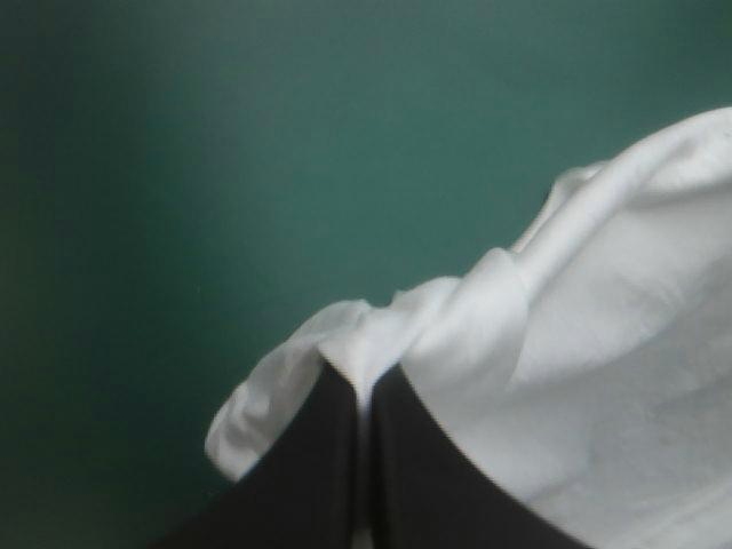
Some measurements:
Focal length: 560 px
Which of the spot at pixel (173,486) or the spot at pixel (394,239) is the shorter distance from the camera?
The spot at pixel (173,486)
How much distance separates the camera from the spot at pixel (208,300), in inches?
15.3 in
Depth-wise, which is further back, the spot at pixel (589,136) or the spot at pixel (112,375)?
The spot at pixel (589,136)
